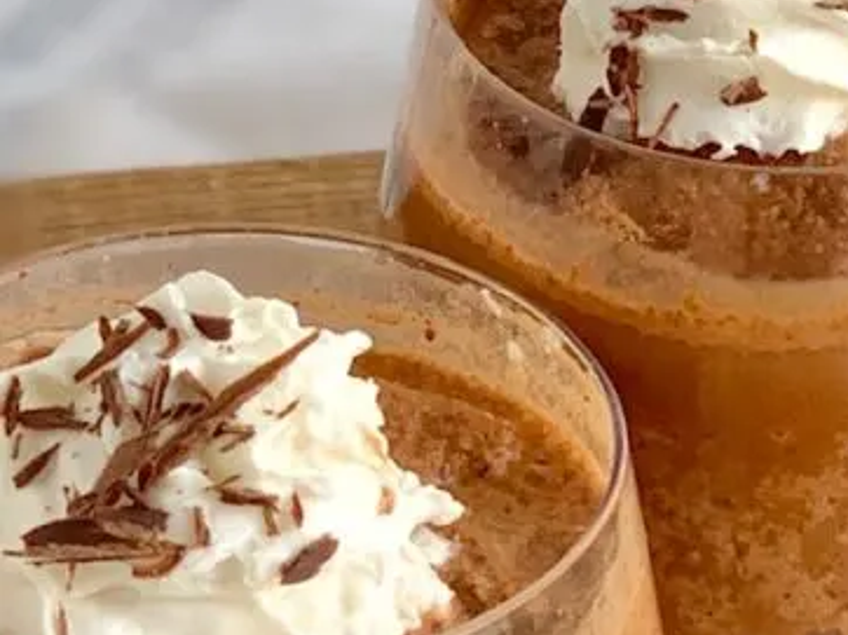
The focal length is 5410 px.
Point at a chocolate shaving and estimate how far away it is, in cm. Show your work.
Position in the image: (186, 429)
Opposite edges: (83, 507), (315, 333)
Size in pixels = sqrt((315 - 83)^2 + (507 - 333)^2) = 290 px
True size: about 2.6 cm
Distance = focal length * true size / size in pixels = 5410 * 2.6 / 290 = 48.5 cm
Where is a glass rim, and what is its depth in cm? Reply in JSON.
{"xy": [792, 165], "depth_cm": 52.6}
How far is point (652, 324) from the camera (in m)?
0.528
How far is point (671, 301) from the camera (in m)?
0.527
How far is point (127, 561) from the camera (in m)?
0.470
